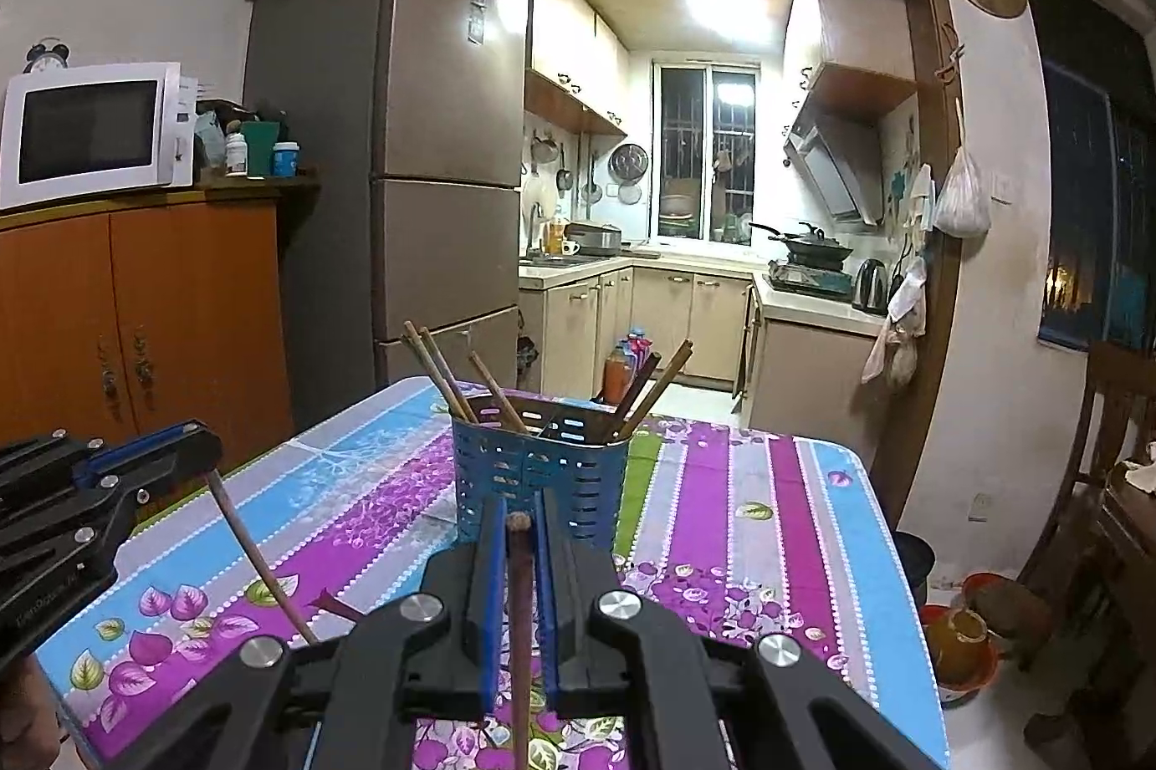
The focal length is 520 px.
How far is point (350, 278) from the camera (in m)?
1.061
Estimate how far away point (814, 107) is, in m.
1.731
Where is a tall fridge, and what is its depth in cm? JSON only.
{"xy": [394, 60], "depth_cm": 87.6}
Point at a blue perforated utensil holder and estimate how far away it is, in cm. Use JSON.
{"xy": [566, 460], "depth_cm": 37.8}
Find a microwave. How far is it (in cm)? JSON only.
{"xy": [130, 150], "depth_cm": 62.6}
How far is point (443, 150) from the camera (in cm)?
107.2
